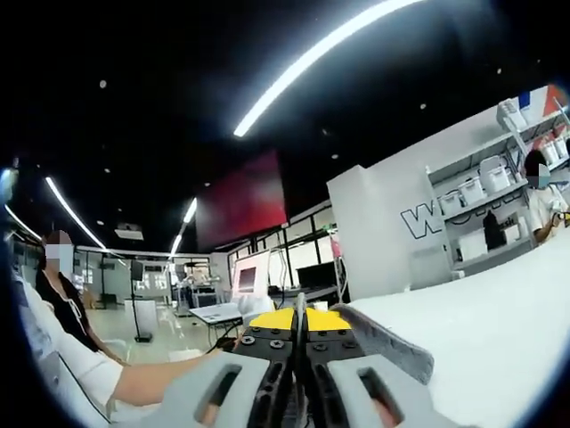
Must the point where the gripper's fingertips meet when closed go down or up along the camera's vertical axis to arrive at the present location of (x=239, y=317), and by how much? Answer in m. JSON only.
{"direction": "down", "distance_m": 0.274}

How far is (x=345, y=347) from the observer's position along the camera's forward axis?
68 millimetres

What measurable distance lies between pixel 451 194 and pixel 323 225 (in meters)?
2.750

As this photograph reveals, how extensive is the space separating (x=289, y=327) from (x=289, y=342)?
13mm

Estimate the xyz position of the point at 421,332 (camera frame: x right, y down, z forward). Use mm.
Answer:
(347, 298, 366)

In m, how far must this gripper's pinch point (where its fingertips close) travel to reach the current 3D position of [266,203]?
0.648

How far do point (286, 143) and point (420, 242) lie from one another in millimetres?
2432

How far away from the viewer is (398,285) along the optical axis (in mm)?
2252

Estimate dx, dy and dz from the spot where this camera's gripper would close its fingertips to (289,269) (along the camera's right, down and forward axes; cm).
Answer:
(-14.1, 109.7, 446.8)

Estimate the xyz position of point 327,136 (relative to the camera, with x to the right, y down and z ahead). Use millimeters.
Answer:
(459, -1235, 2469)

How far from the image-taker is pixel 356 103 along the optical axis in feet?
6.298

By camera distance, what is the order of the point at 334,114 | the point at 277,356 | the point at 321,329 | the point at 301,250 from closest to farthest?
1. the point at 277,356
2. the point at 321,329
3. the point at 334,114
4. the point at 301,250

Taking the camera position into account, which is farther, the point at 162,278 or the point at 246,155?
the point at 162,278

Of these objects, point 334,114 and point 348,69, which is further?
point 334,114

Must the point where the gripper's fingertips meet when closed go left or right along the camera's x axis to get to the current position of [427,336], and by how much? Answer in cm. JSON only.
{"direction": "right", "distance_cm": 32.5}

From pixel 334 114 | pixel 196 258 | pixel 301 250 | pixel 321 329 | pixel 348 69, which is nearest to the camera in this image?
pixel 321 329

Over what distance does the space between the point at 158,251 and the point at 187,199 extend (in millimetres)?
3579

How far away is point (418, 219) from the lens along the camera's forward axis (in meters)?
2.354

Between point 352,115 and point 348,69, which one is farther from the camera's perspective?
point 352,115

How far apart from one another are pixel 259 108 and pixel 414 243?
266.2 centimetres

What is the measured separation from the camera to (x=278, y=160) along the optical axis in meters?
0.779

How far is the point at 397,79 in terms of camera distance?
148.7 centimetres

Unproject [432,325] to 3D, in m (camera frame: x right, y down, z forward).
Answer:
(0.391, 0.292, 0.371)

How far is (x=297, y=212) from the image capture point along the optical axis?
4.667 meters

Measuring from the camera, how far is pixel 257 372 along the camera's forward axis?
0.052 meters

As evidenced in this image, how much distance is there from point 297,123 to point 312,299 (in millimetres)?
2350

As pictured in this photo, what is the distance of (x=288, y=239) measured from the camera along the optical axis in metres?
4.814
